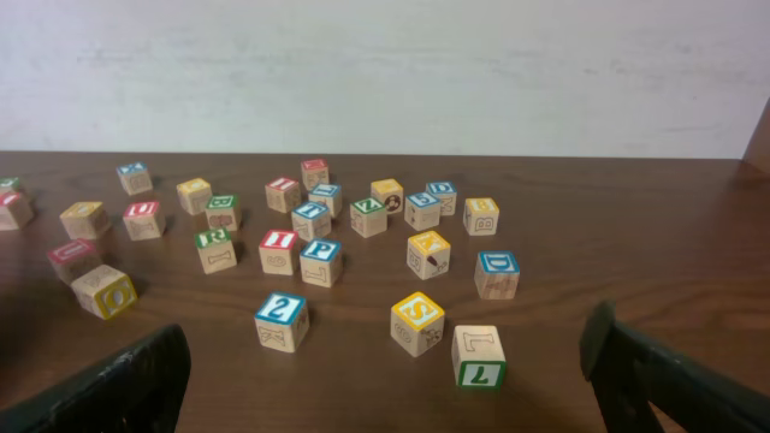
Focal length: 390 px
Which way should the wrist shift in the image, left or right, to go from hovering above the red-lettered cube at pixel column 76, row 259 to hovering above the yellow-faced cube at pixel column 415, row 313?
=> right
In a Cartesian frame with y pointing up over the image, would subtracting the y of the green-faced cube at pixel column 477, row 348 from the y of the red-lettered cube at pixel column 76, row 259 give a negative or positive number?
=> positive
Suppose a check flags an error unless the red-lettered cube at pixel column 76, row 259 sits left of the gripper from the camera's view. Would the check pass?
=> yes
